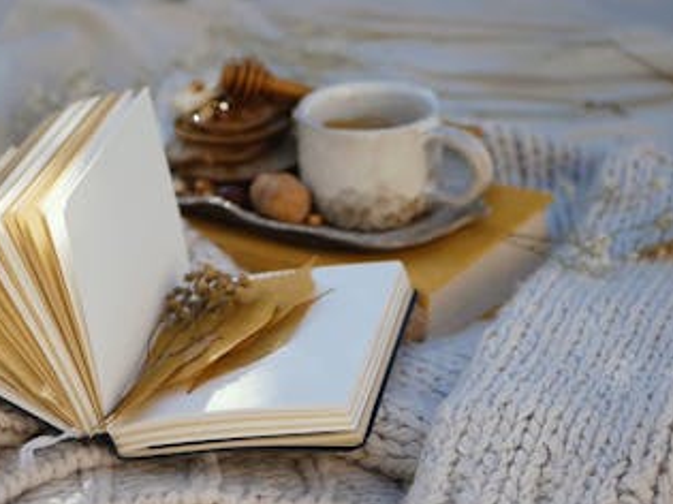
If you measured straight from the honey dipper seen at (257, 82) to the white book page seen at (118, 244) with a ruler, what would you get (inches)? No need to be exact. 11 in
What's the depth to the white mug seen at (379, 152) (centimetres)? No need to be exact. About 117 cm from the camera.
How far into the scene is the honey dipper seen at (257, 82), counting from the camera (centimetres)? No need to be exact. Roughly 126 cm.
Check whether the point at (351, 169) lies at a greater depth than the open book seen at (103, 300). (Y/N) Y
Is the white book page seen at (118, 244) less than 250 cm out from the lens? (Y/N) Y
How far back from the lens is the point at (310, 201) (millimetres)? I'd say 1206 mm.
